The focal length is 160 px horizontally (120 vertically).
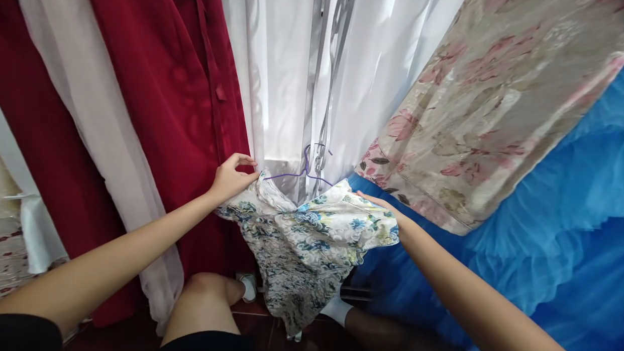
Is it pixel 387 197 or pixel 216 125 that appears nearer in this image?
pixel 216 125

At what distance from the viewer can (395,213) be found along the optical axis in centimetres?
33.9

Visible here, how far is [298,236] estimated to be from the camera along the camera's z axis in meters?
0.384

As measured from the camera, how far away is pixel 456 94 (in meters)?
0.396

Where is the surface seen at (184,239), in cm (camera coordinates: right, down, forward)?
(-43.5, 28.9, 52.7)

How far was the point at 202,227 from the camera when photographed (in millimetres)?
569

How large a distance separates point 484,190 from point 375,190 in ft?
0.993

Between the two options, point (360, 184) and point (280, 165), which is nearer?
point (360, 184)

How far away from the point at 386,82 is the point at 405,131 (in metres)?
0.267

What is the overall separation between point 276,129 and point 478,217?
0.710 meters

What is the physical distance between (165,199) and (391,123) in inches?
29.06

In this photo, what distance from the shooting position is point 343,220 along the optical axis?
13.53 inches

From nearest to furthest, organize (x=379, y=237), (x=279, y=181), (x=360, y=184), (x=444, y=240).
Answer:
(x=379, y=237)
(x=444, y=240)
(x=360, y=184)
(x=279, y=181)

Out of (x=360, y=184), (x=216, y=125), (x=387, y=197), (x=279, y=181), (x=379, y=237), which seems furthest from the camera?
(x=279, y=181)

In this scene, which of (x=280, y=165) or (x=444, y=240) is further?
(x=280, y=165)

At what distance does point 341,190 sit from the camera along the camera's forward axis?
1.144ft

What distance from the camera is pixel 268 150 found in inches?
28.26

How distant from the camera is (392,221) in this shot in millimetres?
329

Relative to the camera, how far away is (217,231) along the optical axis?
0.633 meters

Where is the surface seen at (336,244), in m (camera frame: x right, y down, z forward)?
(0.056, 0.207, 0.367)

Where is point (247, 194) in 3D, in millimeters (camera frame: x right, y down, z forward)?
(-159, 63, 391)

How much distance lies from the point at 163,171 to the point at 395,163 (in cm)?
66.1

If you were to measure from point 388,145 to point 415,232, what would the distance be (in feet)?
1.247
